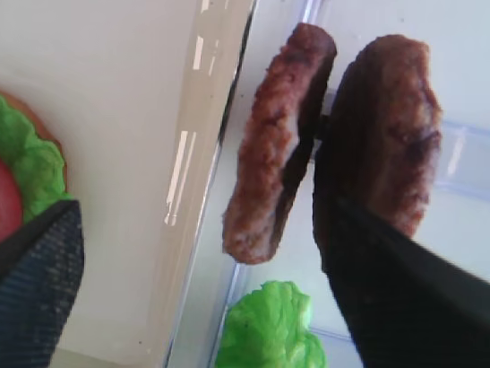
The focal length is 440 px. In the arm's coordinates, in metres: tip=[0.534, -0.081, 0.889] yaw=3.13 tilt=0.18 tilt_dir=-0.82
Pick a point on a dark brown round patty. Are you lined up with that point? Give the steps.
Dark brown round patty: at (377, 156)
Spot straight below the gripper: (228, 138)
Offset right in the image ≈ 0.048 m
Offset up in the image ≈ 0.019 m (as if seen from straight overhead; perspective puts the point's pixel below the landing spot)
Image right, in the arm's axes = (cos(yaw), sin(yaw)) = (cos(3.13), sin(3.13)) = (-1.000, 0.012)
Image up, in the arm's axes = (-sin(yaw), cos(yaw)) = (-0.012, -1.000)
Move = offset right × image right + offset up × image up = 0.048 × (-1.000, 0.012) + 0.019 × (-0.012, -1.000) = (-0.048, -0.018) m
Goal = tip + move = (0.534, -0.081) + (-0.048, -0.018) = (0.486, -0.099) m
Distance to move = √((-0.048)² + (-0.018)²) = 0.051 m
Lined up (within 0.02 m)? 0.051 ≥ 0.02, so no
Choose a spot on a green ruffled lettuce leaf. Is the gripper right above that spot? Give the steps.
Green ruffled lettuce leaf: at (266, 332)
Spot straight below the gripper: (228, 138)
Offset right in the image ≈ 0.023 m
Offset up in the image ≈ -0.096 m
Image right, in the arm's axes = (cos(yaw), sin(yaw)) = (cos(3.13), sin(3.13)) = (-1.000, 0.012)
Image up, in the arm's axes = (-sin(yaw), cos(yaw)) = (-0.012, -1.000)
Move = offset right × image right + offset up × image up = 0.023 × (-1.000, 0.012) + (-0.096) × (-0.012, -1.000) = (-0.022, 0.096) m
Goal = tip + move = (0.534, -0.081) + (-0.022, 0.096) = (0.512, 0.015) m
Distance to move = √((-0.022)² + 0.096²) = 0.098 m
Lined up (within 0.02 m)? 0.098 ≥ 0.02, so no
